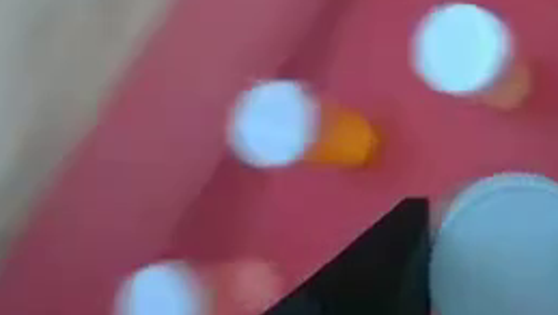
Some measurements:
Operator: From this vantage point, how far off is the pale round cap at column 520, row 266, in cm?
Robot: ~9.0 centimeters
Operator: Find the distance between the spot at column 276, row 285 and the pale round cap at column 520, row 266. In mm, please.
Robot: ~199 millimeters
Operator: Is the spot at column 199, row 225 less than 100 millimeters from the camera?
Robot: no
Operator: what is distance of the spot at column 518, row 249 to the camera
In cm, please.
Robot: ~9.0 centimeters
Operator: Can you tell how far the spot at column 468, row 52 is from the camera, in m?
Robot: ~0.187 meters
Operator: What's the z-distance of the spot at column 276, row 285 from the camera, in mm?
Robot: ~283 millimeters
